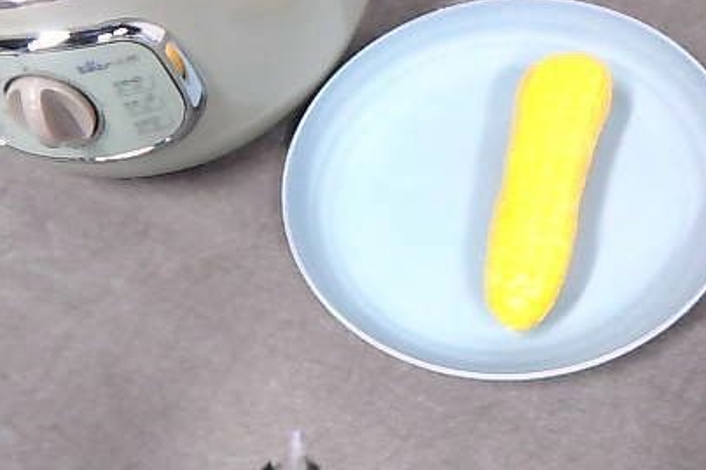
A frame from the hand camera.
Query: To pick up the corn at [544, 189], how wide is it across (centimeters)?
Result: 3.3 cm
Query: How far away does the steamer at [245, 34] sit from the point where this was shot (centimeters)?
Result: 34.3 cm
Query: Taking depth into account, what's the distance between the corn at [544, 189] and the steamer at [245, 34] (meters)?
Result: 0.145 m
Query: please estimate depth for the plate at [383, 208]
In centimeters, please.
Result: 38.2 cm
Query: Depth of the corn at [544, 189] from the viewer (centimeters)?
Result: 33.3 cm
